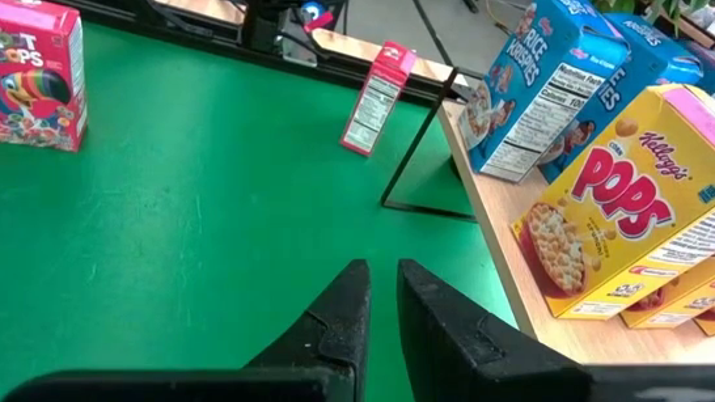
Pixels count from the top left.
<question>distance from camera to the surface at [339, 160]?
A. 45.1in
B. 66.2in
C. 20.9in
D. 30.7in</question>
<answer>C. 20.9in</answer>
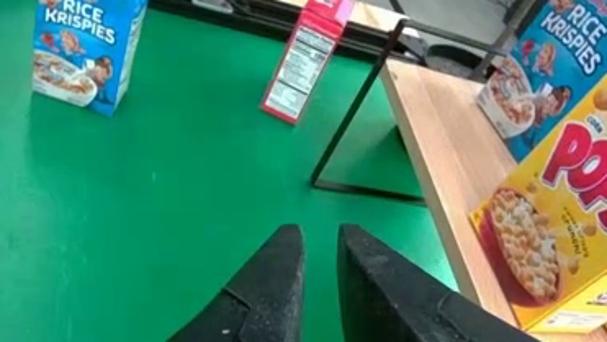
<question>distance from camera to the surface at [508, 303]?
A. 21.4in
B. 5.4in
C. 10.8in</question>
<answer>C. 10.8in</answer>
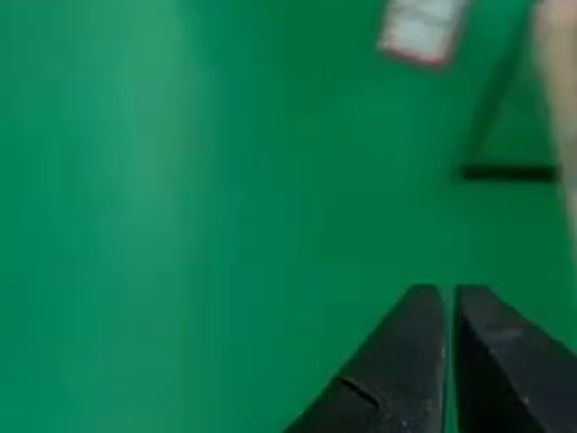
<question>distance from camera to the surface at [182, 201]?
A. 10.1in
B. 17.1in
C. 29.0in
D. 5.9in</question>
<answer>B. 17.1in</answer>
